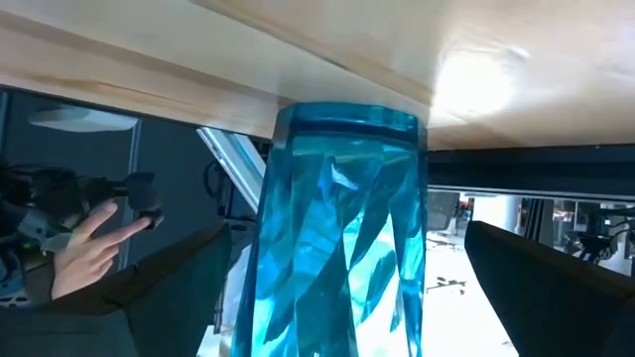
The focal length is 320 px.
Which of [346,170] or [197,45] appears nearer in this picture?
[197,45]

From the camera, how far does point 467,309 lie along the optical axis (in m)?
3.002

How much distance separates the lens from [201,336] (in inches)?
3.44

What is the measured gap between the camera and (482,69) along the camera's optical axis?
66mm

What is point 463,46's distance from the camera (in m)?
0.057

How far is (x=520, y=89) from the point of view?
0.248 feet

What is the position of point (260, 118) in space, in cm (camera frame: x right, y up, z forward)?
(-2.9, 2.8, 14.8)

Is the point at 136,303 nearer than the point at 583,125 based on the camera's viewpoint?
Yes

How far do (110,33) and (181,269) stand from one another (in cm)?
5.4

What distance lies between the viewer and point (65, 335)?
0.046 m

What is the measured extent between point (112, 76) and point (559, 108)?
13.3 centimetres

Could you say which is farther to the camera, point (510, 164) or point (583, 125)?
point (510, 164)

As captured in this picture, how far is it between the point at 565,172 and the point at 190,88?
162 mm

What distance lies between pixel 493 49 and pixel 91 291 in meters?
0.088

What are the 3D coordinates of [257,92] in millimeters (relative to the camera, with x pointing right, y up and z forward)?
(-21, 28, 103)

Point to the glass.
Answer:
[342,228]

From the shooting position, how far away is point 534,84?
2.83 inches

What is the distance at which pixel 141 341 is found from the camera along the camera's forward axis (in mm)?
63
